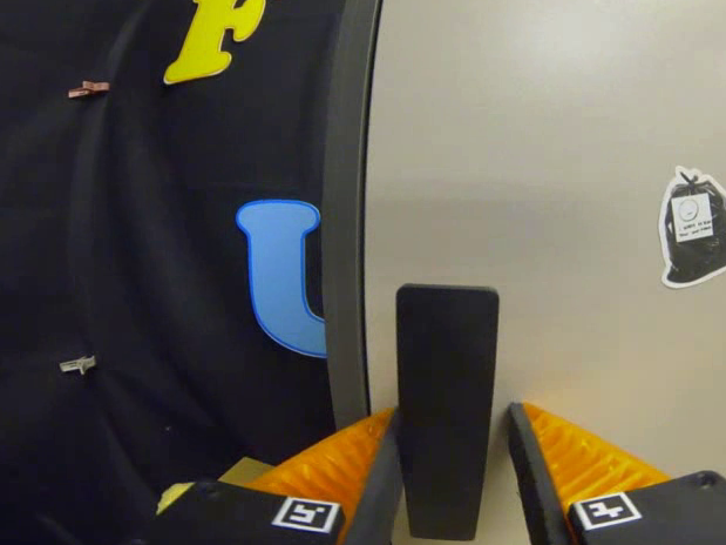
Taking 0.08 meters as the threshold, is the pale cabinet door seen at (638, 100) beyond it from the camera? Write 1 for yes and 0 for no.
1
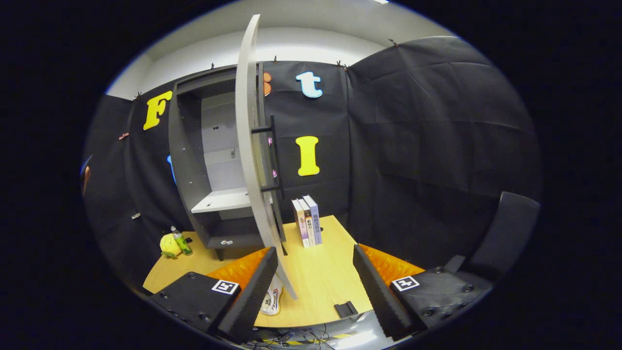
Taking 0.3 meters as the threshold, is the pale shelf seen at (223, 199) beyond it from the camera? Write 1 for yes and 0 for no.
1
